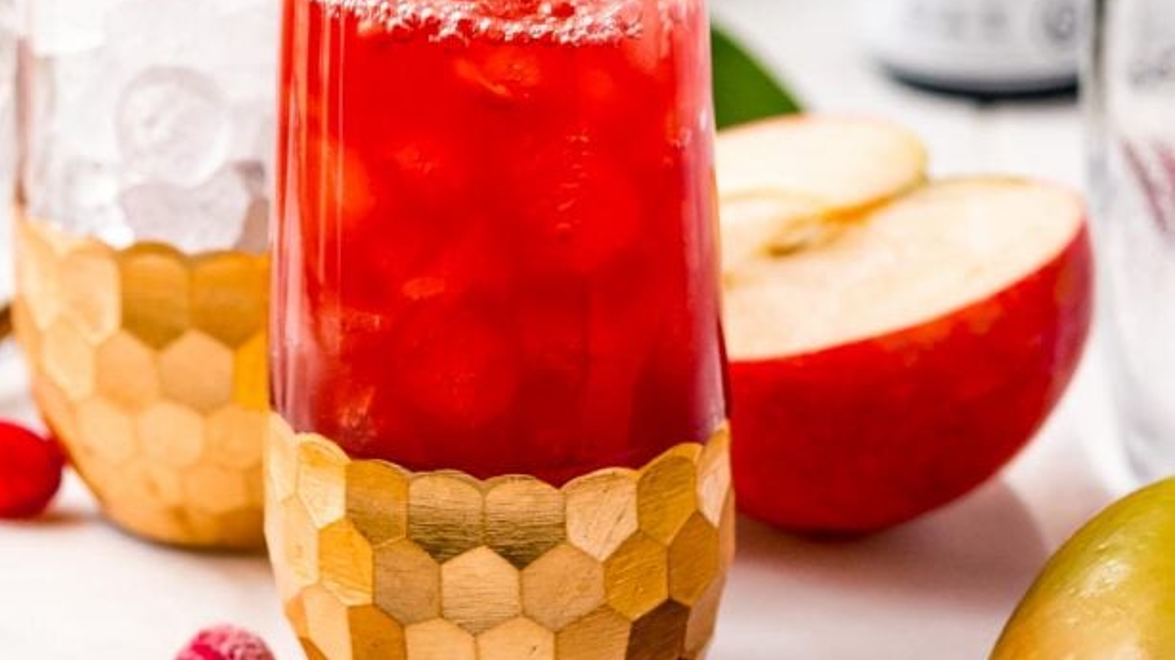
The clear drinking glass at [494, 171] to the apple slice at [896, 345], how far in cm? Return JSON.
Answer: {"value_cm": 8.9}
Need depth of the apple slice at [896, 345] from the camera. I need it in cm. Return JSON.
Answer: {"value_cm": 55.7}
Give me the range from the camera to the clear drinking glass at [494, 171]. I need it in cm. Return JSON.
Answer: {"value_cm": 48.8}
